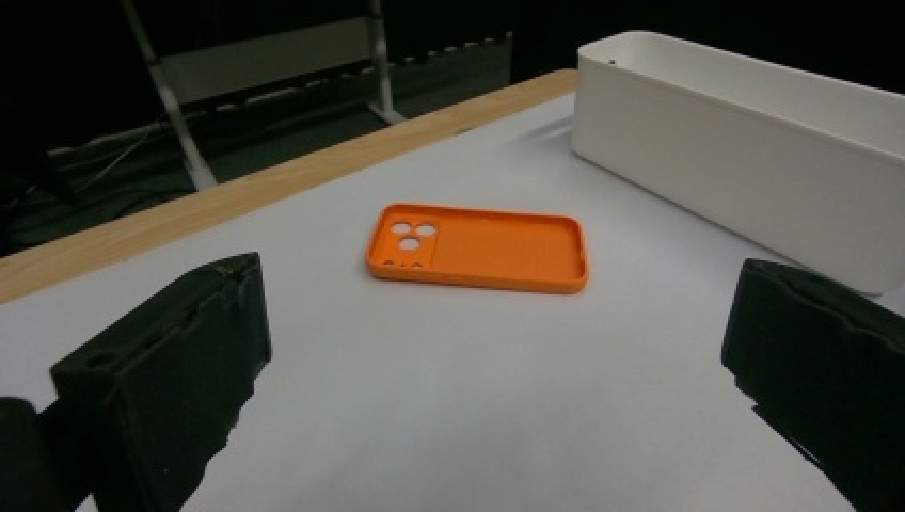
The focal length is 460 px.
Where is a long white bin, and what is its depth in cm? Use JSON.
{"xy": [765, 144], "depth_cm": 29.9}
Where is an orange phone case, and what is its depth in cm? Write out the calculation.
Pixel: (438, 244)
Edge pixels: (371, 239), (584, 256)
Size in pixels = √((584 - 371)² + (256 - 239)²) = 214 px
Actual size ≈ 15.5 cm
Distance from the camera = focal length · actual size / size in pixels = 460 · 15.5 / 214 = 33.3 cm
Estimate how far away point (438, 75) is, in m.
2.262
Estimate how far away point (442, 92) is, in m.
2.115
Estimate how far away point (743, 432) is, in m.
0.232
